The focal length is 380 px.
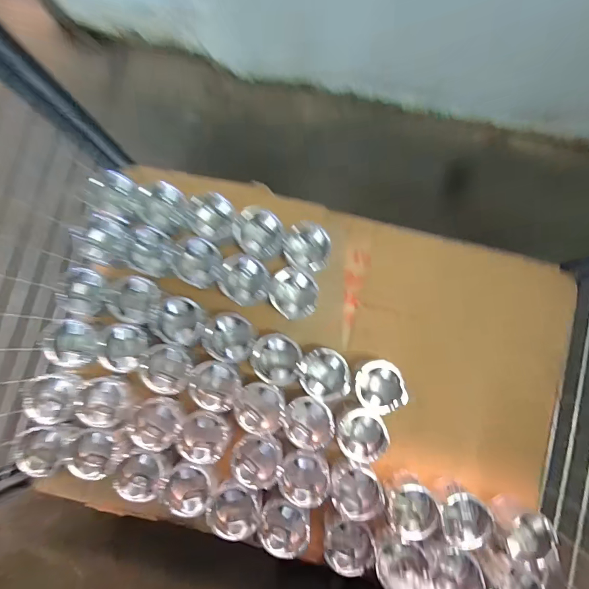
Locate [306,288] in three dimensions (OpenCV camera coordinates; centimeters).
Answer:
(2.3, -1.1, 74.5)

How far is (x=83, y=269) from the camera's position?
757mm

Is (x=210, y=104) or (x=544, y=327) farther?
(x=210, y=104)

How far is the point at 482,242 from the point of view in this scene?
122.4cm

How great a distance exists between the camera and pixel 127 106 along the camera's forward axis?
1.187 m

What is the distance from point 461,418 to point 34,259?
0.881 metres

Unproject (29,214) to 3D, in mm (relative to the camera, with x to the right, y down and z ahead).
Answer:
(-435, -131, 624)

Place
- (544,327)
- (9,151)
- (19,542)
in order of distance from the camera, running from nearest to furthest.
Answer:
1. (9,151)
2. (544,327)
3. (19,542)

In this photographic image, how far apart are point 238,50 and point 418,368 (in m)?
0.923

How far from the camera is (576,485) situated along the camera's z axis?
66.6 centimetres

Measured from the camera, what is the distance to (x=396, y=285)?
85.4 cm

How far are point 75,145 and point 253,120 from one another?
0.546m

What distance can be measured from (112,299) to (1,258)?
19.3cm

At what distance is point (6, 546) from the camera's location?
943mm

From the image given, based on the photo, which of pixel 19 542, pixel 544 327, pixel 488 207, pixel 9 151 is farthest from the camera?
pixel 488 207

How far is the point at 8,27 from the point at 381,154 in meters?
1.023

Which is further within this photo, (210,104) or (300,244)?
(210,104)

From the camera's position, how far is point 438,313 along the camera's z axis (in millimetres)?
855

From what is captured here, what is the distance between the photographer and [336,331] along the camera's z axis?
31.59 inches

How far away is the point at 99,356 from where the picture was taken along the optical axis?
0.721 m

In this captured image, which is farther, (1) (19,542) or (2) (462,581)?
(1) (19,542)

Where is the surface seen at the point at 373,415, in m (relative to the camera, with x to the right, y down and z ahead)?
(0.145, 0.221, 0.694)

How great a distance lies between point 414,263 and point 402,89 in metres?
0.522
